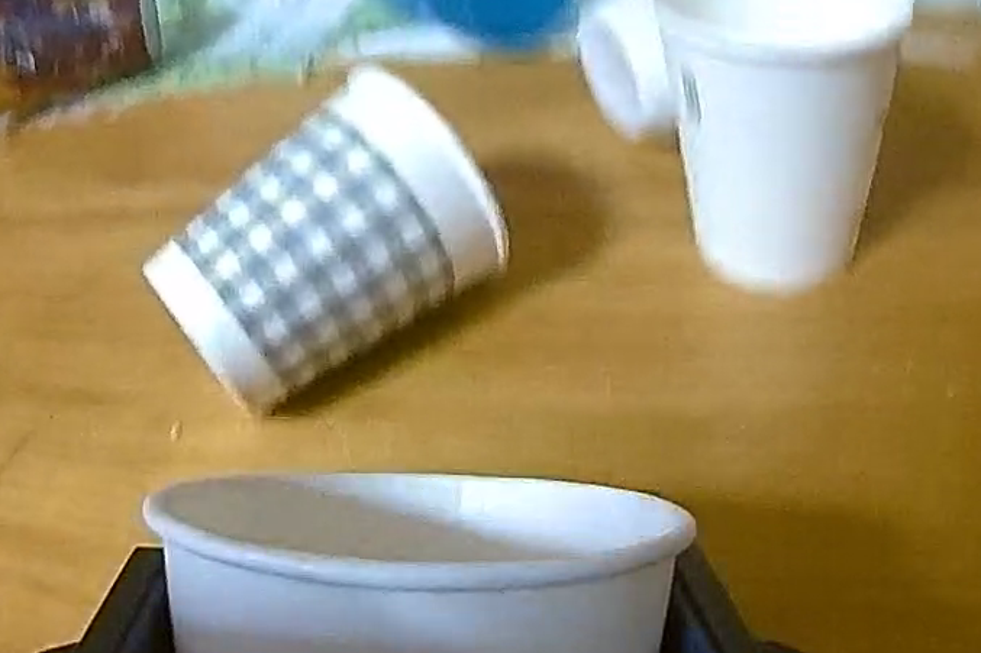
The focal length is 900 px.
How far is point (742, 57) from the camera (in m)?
0.20
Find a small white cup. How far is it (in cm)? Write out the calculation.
Pixel: (370, 219)
Opposite edges: (193, 343), (463, 145)
Apparent size = sqrt((463 - 193)**2 + (343 - 145)**2) = 335 px
Actual size ~ 8.6 cm
Distance = focal length * actual size / apparent size = 900 * 8.6 / 335 = 23.1 cm
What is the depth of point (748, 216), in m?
0.24
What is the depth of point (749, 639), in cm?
9.1
